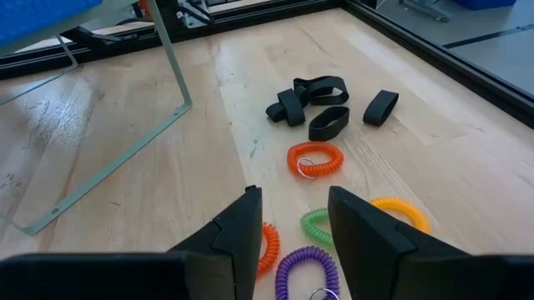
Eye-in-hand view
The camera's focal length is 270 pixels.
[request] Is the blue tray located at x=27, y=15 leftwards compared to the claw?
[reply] yep
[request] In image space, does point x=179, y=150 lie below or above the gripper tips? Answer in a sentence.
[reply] Point x=179, y=150 appears above the gripper tips in the frame.
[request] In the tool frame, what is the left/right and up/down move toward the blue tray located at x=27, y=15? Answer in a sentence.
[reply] To center the blue tray located at x=27, y=15 on the tool axis, the gripper moves 0.178 metres to the left and 0.080 metres up.
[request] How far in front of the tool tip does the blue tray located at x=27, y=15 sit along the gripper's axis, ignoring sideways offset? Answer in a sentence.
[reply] The along-axis distance from the fingertips to the blue tray located at x=27, y=15 works out to 0.110 metres.
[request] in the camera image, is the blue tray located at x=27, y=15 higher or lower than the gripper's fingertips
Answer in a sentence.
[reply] The blue tray located at x=27, y=15 is higher in the camera image.
